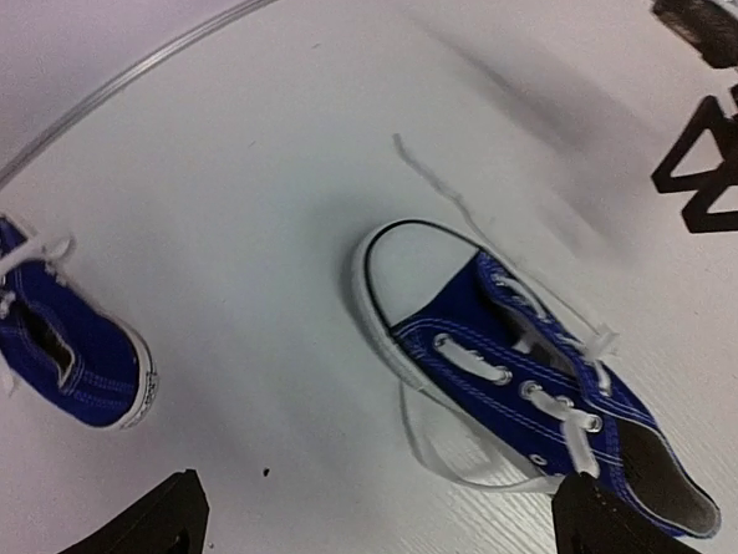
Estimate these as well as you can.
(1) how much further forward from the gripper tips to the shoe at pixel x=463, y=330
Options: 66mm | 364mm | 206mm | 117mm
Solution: 117mm
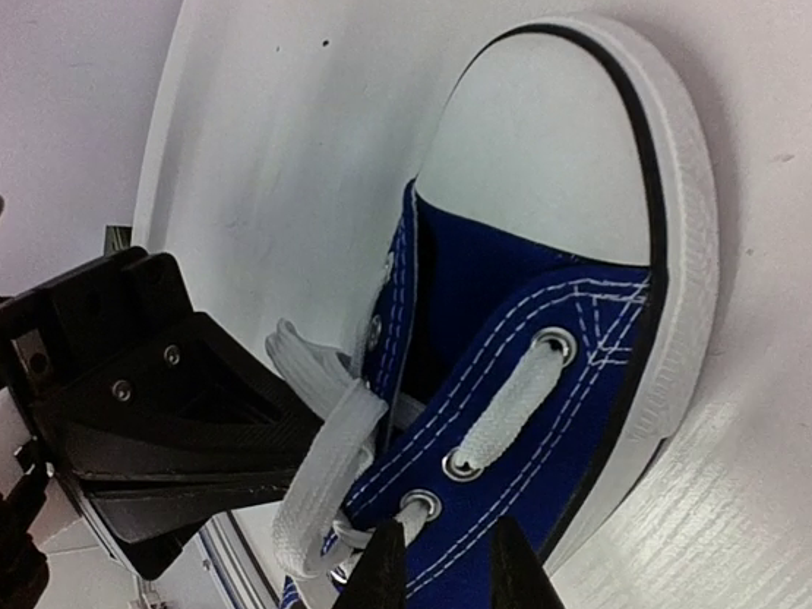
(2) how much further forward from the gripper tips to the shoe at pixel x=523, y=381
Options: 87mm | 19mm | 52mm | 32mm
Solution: 19mm
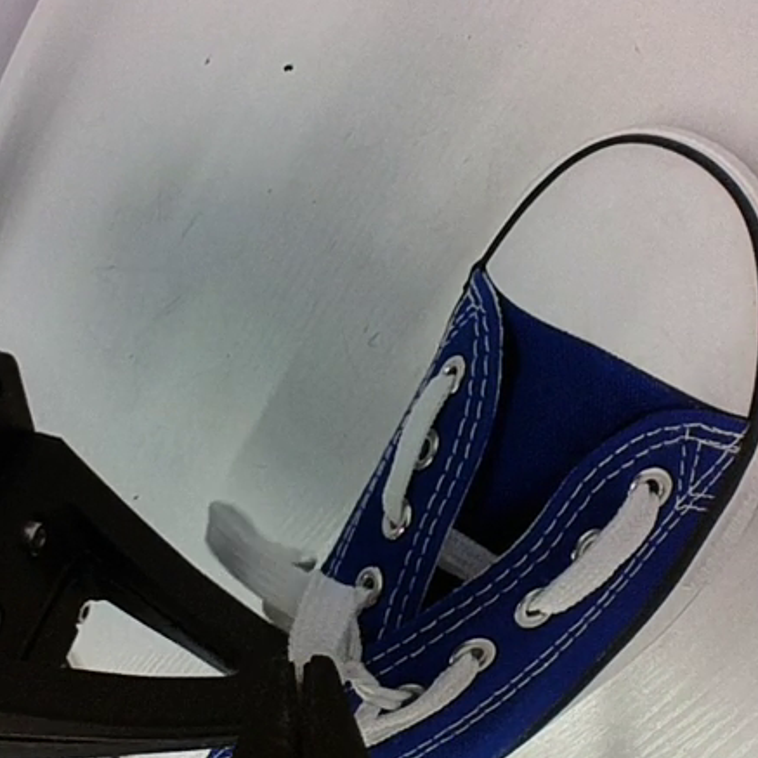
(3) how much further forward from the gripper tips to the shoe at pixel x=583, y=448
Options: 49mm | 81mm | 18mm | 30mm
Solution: 30mm
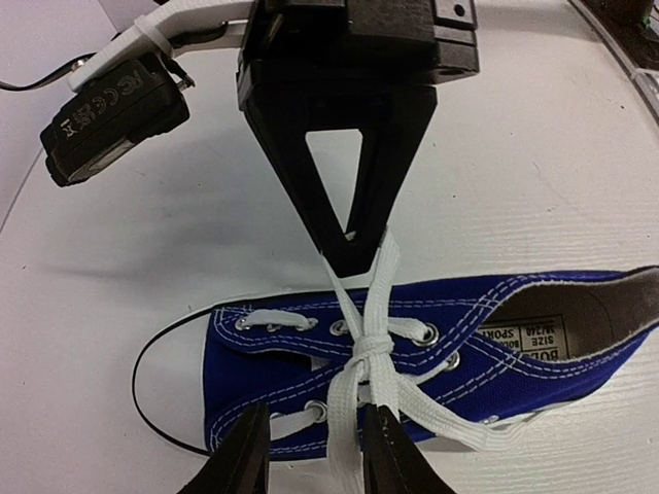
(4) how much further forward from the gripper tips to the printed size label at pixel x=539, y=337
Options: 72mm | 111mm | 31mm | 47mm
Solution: 47mm
